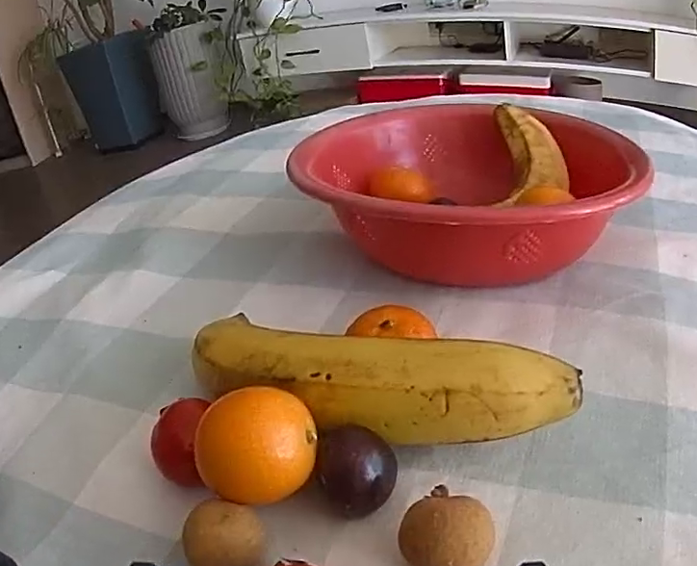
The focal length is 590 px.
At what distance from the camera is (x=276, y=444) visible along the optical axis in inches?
6.56

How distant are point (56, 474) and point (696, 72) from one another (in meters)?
2.005

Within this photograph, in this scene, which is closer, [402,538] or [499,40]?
[402,538]

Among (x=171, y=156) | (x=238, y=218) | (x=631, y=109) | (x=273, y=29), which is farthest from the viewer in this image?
(x=171, y=156)

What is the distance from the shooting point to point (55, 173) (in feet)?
8.298

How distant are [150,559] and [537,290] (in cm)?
20.9

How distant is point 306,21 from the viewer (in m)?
2.085

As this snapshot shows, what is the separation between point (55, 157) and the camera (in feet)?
9.222

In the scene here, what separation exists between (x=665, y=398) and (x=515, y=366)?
7.8 cm

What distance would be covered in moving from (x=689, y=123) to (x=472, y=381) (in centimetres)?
215.9

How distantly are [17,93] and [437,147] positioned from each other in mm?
2977

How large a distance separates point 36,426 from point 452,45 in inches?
87.58

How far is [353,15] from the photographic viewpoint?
205.4cm

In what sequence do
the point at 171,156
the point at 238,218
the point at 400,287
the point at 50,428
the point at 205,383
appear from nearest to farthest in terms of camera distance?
the point at 205,383
the point at 50,428
the point at 400,287
the point at 238,218
the point at 171,156

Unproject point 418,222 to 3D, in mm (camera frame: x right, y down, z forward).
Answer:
(29, -26, 246)

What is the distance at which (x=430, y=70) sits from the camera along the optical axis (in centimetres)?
213.2

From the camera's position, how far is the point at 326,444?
180mm

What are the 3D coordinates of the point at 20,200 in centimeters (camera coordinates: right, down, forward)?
(-144.1, -43.7, 234.6)

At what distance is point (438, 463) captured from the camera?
195 millimetres

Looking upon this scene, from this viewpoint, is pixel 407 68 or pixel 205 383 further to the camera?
pixel 407 68

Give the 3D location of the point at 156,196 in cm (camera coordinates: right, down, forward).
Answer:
(-15.5, -7.6, 46.6)

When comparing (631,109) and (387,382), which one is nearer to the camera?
(387,382)

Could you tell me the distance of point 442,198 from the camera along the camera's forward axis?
360 mm
